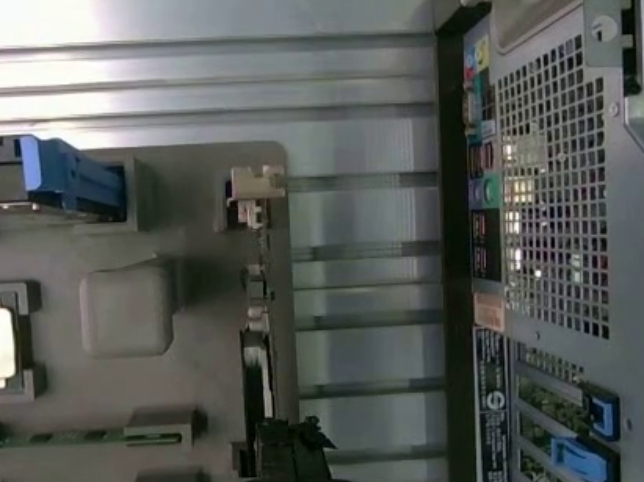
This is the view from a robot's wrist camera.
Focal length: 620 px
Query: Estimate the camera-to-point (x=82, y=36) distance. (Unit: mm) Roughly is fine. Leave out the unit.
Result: 336
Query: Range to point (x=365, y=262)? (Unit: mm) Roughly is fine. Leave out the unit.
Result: 358
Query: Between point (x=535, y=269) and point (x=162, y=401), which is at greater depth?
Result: point (x=162, y=401)
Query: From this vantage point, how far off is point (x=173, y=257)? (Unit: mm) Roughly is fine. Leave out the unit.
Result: 338
